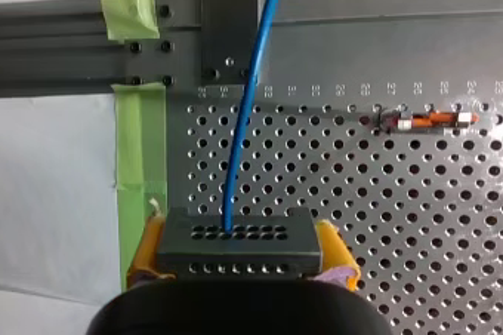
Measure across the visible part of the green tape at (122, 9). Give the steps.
True size ≈ 4.7 cm
Opposite edges: (103, 11), (155, 6)
Size in the image = √((155 - 103)² + (11 - 6)²) = 52 px
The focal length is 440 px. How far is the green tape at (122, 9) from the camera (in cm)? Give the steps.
Distance = focal length · true size / size in the image = 440 · 4.7 / 52 = 39.8 cm
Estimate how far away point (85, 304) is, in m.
0.449
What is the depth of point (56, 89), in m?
0.434
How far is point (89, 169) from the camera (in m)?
0.431
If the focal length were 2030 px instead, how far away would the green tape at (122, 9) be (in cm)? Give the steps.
Distance = focal length · true size / size in the image = 2030 · 4.7 / 52 = 183.5 cm
